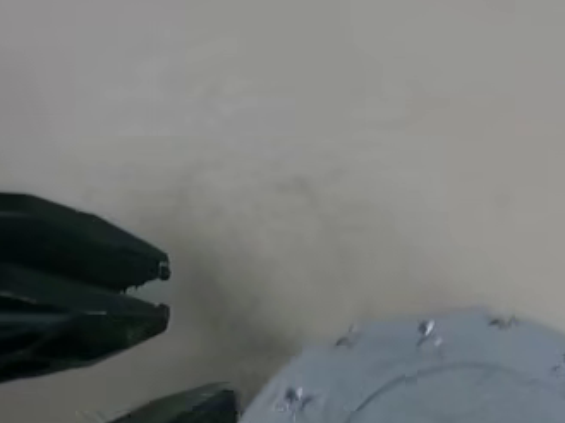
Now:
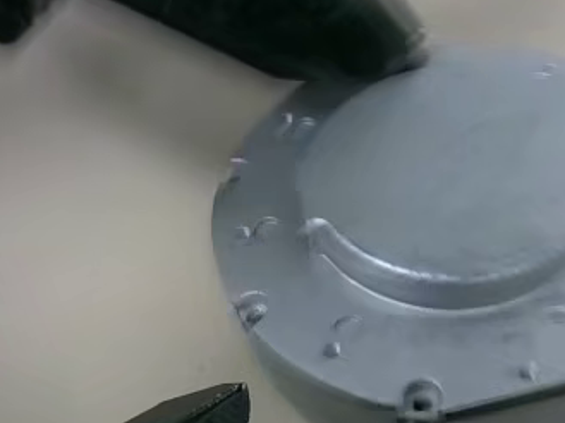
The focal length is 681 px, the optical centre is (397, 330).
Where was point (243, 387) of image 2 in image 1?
on the gripper
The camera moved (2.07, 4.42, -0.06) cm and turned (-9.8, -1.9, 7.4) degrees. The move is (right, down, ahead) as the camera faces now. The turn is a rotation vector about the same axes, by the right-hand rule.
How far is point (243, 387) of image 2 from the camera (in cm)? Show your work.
Match in image 1: it moves with the camera, so can't triangulate
Depth by eye ≈ 9.8 cm
